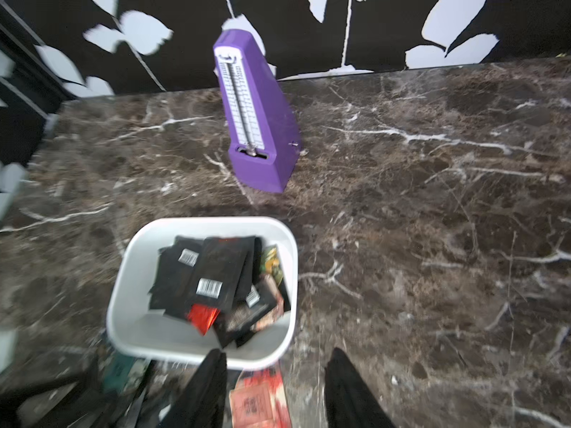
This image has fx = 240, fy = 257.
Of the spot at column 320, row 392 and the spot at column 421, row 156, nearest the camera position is the spot at column 320, row 392.
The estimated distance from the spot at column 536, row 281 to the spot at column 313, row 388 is 29 centimetres.
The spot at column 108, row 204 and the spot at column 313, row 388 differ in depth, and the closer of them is the spot at column 313, row 388.
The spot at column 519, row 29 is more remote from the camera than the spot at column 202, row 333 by 10 centimetres.
